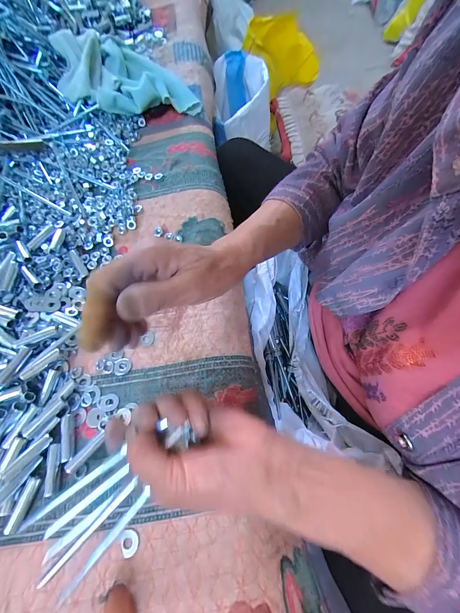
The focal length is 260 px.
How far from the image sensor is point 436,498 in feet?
0.652

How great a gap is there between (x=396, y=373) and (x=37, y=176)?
53.3cm

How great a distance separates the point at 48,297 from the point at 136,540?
0.901ft

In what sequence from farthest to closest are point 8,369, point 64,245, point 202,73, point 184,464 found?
point 202,73, point 64,245, point 8,369, point 184,464

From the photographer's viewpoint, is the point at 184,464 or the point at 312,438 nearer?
the point at 184,464

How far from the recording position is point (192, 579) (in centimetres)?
21.4

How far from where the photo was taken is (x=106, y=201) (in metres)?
0.393

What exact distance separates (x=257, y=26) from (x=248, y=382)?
113.8 centimetres

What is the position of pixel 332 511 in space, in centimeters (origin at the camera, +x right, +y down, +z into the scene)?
(7.0, 14.0, 17.8)

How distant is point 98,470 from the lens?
20.2cm

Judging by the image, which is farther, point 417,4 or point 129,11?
point 417,4

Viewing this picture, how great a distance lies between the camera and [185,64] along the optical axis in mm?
538

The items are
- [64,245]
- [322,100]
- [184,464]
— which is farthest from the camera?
[322,100]

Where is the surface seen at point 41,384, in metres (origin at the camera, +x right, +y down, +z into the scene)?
(-0.211, 0.088, 0.290)

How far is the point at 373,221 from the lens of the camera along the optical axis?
0.222 meters

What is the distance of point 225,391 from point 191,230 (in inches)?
9.01

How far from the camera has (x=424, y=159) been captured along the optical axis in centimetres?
17.2

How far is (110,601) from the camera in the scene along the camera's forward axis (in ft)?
0.645

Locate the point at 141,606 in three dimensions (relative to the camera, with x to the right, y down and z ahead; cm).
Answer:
(-7.2, 24.2, 20.9)

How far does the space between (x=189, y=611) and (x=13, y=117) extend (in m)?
0.693

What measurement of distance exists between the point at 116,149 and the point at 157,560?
0.542m

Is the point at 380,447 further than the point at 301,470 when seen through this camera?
Yes

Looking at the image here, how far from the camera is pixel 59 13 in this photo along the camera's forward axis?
530mm
